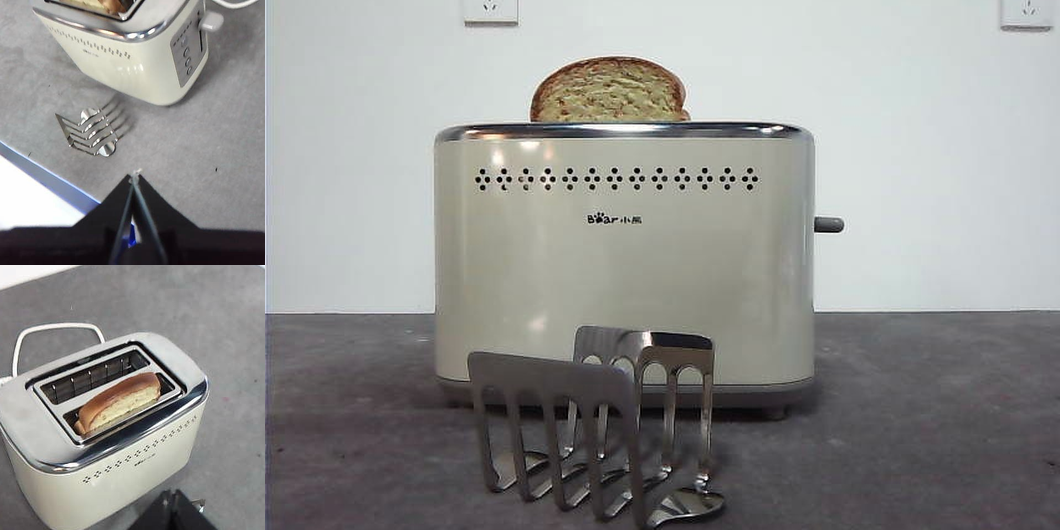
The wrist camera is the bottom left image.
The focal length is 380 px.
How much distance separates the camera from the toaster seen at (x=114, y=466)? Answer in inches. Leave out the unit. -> 17.1
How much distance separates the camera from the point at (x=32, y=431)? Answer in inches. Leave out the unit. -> 16.5
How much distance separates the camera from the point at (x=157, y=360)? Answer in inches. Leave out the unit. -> 20.0
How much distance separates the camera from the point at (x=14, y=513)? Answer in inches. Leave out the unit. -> 21.6
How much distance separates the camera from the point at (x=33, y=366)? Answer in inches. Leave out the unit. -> 29.2
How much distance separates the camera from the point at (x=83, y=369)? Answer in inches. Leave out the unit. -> 19.4
